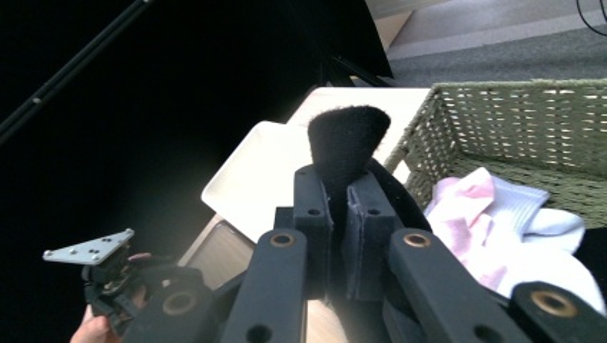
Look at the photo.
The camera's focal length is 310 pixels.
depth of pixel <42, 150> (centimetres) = 107.7
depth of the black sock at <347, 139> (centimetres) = 9.8
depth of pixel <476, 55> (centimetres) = 144.4
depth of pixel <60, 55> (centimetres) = 106.3
